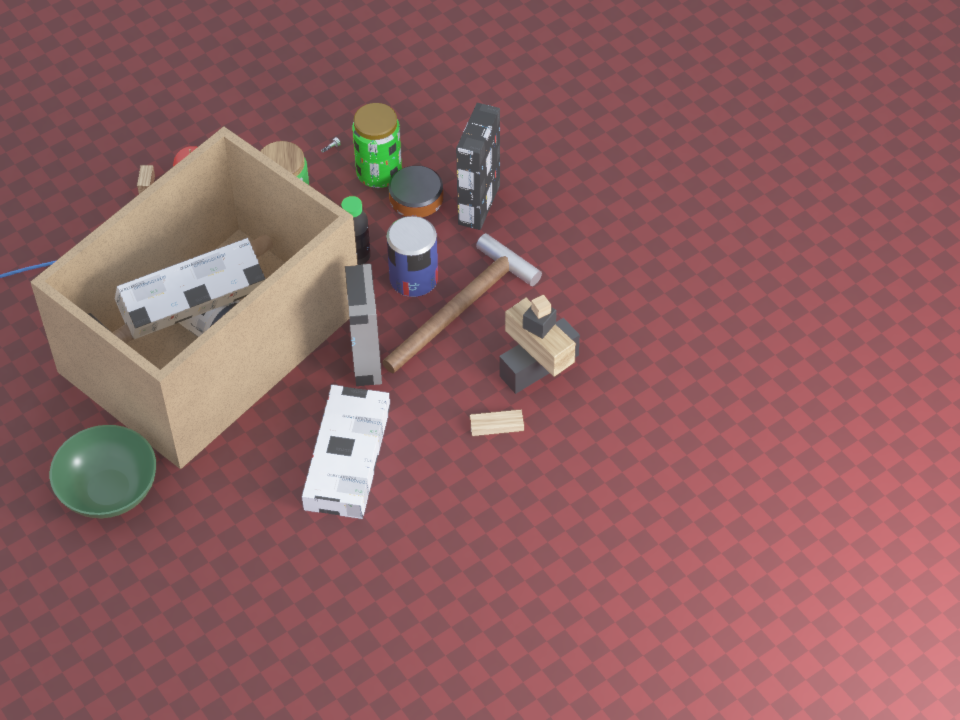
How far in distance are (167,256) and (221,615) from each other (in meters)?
0.58

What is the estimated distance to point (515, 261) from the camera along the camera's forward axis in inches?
124.53

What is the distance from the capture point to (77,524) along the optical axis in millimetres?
2932

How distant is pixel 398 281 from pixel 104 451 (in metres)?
0.51

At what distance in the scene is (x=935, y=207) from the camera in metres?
3.25

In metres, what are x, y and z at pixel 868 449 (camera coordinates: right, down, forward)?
(0.558, 0.129, 2.993)

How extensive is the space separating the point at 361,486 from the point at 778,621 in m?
0.61

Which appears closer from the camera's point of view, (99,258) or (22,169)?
(99,258)

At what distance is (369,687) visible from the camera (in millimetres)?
2782

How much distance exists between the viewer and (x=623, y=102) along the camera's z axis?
338.3cm

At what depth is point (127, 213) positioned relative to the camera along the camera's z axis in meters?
2.97

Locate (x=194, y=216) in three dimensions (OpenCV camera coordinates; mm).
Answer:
(-427, -215, 3114)

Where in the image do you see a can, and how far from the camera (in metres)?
[412, 256], 3.073 metres

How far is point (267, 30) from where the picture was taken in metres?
3.48

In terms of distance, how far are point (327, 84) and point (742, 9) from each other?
71.1cm

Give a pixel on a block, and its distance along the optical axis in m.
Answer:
(540, 323), 2.959 m

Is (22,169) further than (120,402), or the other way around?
(22,169)

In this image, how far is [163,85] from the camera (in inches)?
134.37

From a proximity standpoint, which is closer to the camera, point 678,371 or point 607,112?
point 678,371
